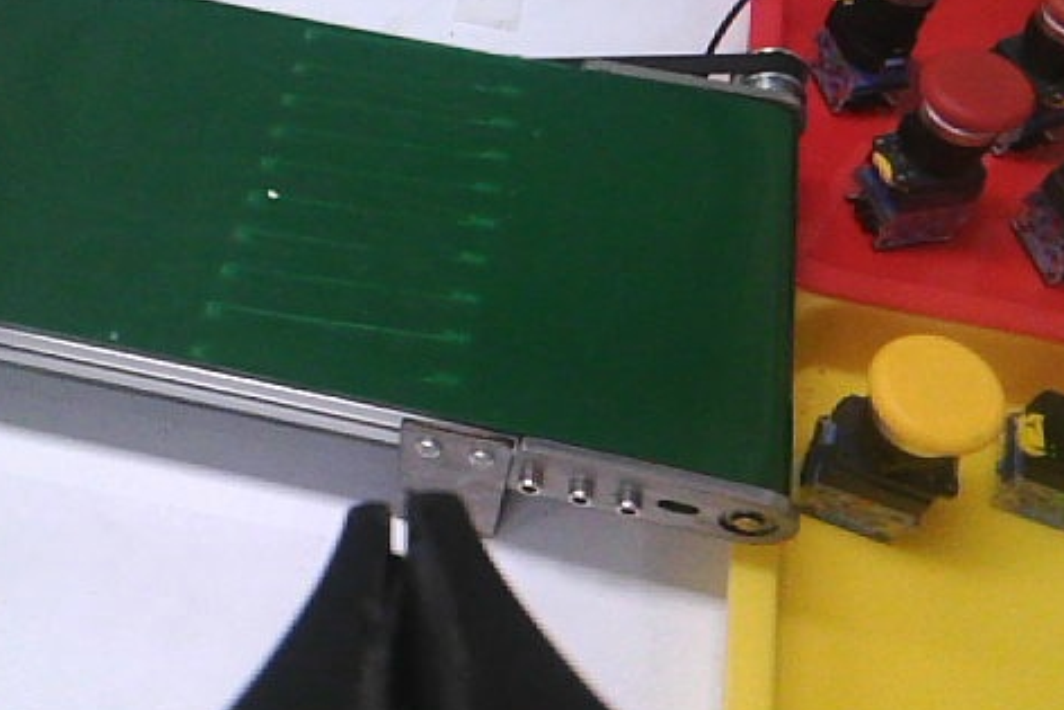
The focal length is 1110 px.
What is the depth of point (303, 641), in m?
0.085
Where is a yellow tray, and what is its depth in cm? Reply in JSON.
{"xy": [927, 681], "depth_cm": 34.7}
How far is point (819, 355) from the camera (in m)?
0.405
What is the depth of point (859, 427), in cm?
34.6
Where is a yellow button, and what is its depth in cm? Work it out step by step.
Position in the image: (936, 397)
Endpoints: (871, 396), (1002, 396)
Apparent size = 1002 - 871 = 131 px
Physical size ≈ 3.6 cm
Depth = focal length * physical size / apparent size = 1110 * 3.6 / 131 = 30.5 cm
